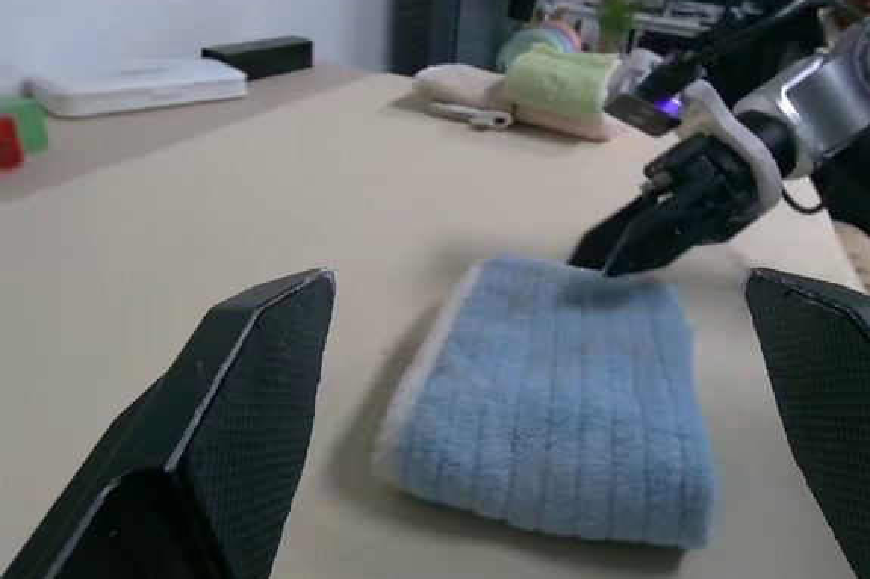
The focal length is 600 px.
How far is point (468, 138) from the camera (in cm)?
64.8
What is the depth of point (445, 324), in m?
0.282
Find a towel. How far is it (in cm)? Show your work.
Position in the image: (542, 414)
Edges: (407, 372), (704, 425)
Apparent size = √((704 - 407)² + (425 - 372)²) = 302 px
Actual size ≈ 12.0 cm
Distance from the camera = focal length × actual size / apparent size = 600 × 12.0 / 302 = 23.8 cm
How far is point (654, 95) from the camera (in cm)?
35.7
